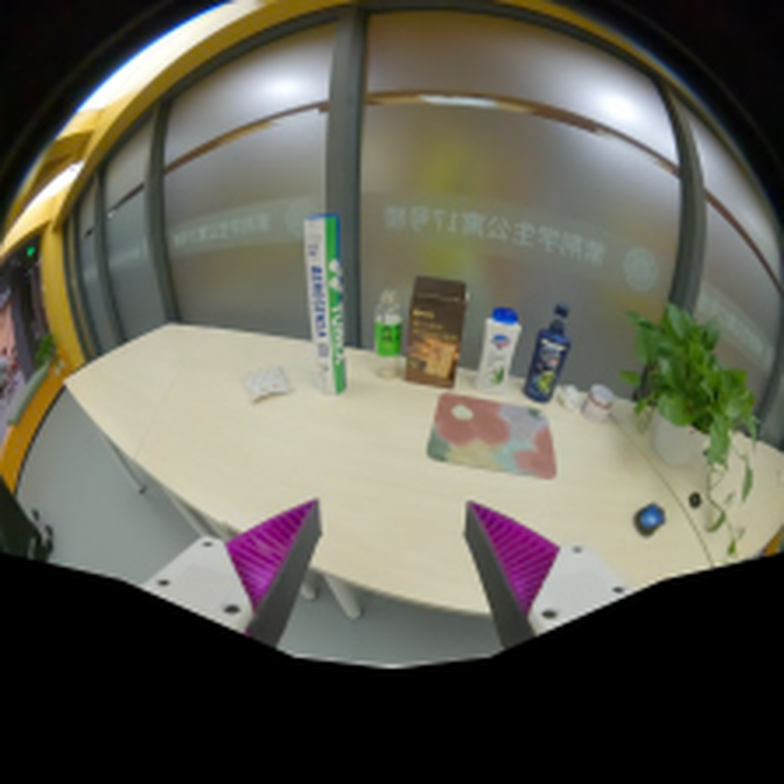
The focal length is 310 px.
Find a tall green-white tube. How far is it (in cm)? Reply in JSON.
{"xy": [330, 302], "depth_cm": 56.2}
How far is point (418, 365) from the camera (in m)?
0.701
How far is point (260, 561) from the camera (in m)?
0.095
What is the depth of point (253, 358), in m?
0.825
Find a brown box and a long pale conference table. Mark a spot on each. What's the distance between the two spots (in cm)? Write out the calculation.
Brown box: pixel (435, 330), depth ≈ 64.0 cm
Long pale conference table: pixel (246, 428), depth ≈ 59.0 cm
Difference in the image plane ≈ 44.9 cm
Depth difference = 64.0 - 59.0 = 5.0 cm
Total distance = √(difference in the image plane² + depth difference²) = √(44.9² + 5.0²) = 45.2 cm
